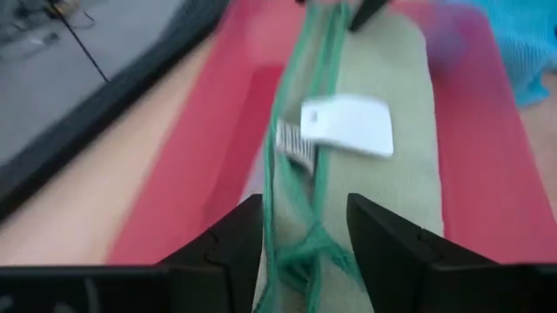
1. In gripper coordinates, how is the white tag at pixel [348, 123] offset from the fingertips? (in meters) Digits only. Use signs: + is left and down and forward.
(-0.025, -0.023, +0.047)
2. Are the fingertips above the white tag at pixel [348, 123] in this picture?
no
